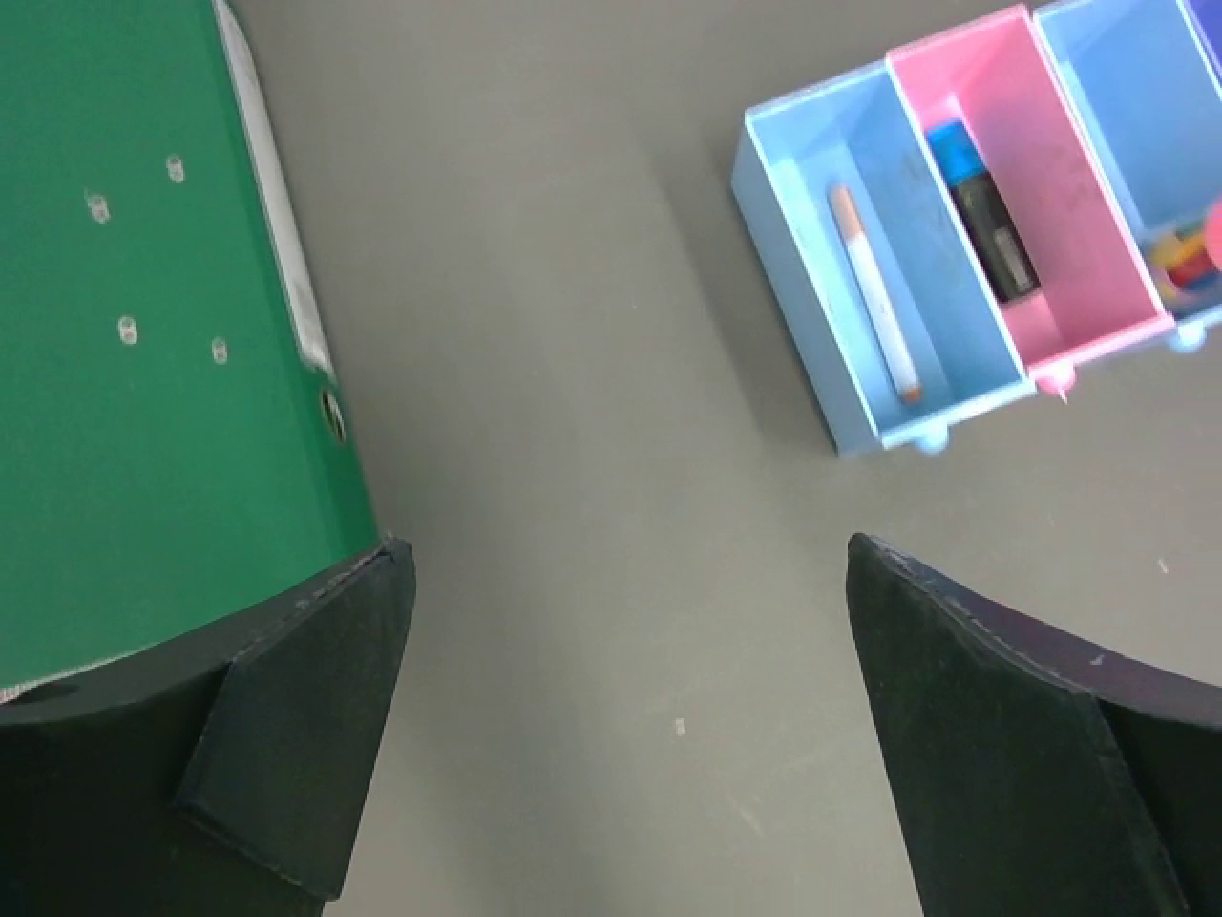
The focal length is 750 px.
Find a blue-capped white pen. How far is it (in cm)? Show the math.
Pixel: (873, 287)
Edge pixels: (836, 185), (912, 399)
Size in the image = √((912 − 836)² + (399 − 185)²) = 227 px
Real size ≈ 12.4 cm
Distance = focal length × real size / size in the image = 750 × 12.4 / 227 = 41.0 cm
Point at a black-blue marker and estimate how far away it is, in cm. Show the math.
Pixel: (986, 207)
Edge pixels: (944, 125), (1020, 296)
Size in the image = √((1020 − 944)² + (296 − 125)²) = 187 px
Real size ≈ 10.2 cm
Distance = focal length × real size / size in the image = 750 × 10.2 / 187 = 40.9 cm
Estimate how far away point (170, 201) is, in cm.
31.6
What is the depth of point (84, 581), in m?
0.282
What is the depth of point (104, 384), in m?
0.296
